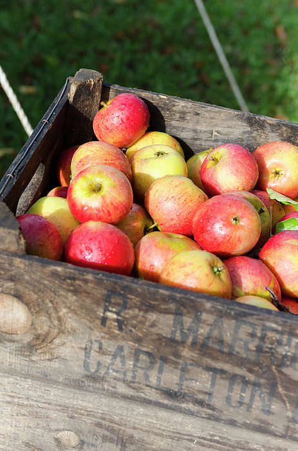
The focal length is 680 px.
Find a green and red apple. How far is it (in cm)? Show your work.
Position in the image: (197, 273)
Edges: (163, 265), (230, 281)
Span in the image = √((230 − 163)² + (281 − 265)²) = 69 px
Physical span ≈ 6.8 cm
Depth = focal length × physical span ÷ span in the image = 680 × 6.8 ÷ 69 = 67.0 cm
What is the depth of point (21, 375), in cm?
68.4
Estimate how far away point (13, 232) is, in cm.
63.0
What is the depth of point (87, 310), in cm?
63.5
